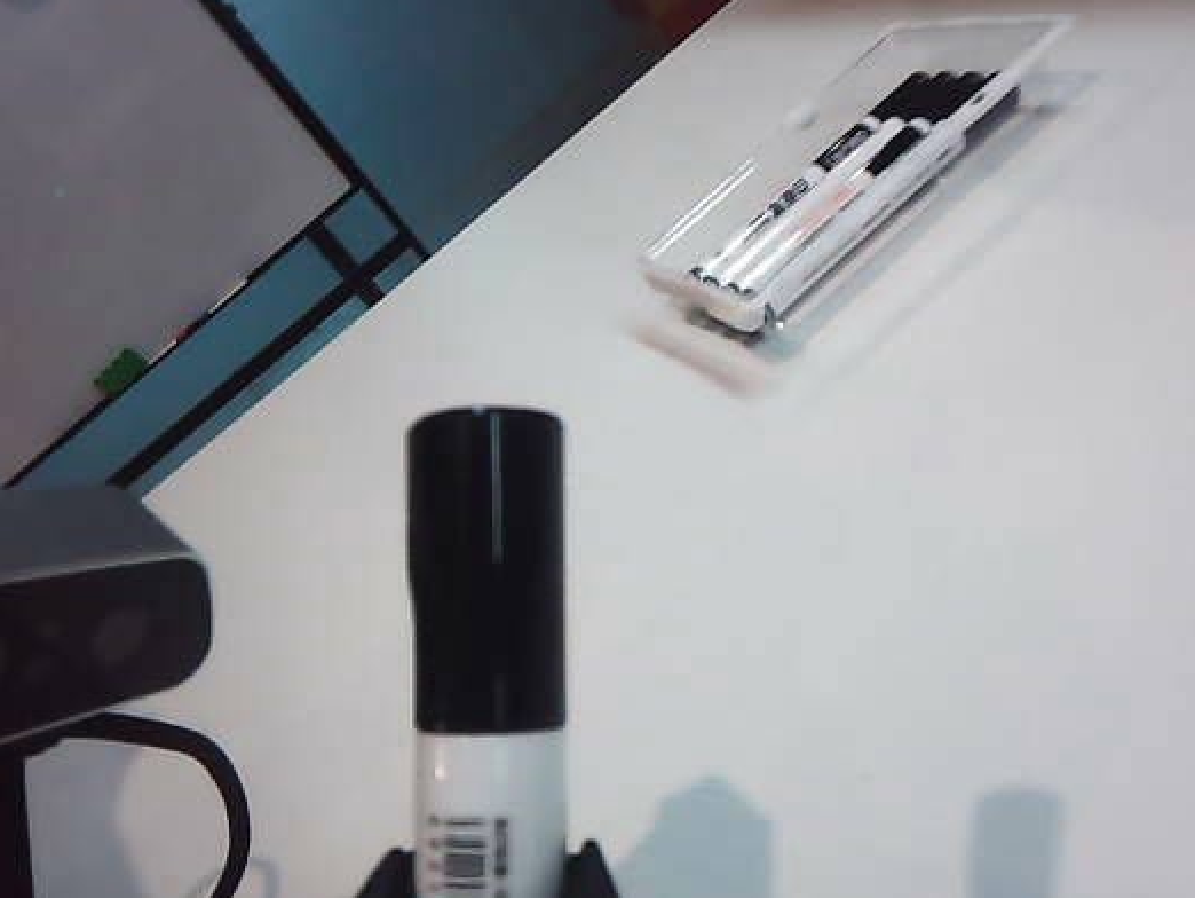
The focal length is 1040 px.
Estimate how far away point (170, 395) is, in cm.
231.7
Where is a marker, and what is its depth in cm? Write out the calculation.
Position in the image: (481, 466)
Endpoints: (416, 724), (561, 723)
Size in pixels = √((561 − 416)² + (724 − 723)²) = 145 px
Physical size ≈ 1.4 cm
Depth = focal length × physical size ÷ size in pixels = 1040 × 1.4 ÷ 145 = 10.0 cm
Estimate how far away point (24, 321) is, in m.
1.637
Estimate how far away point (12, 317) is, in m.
1.626
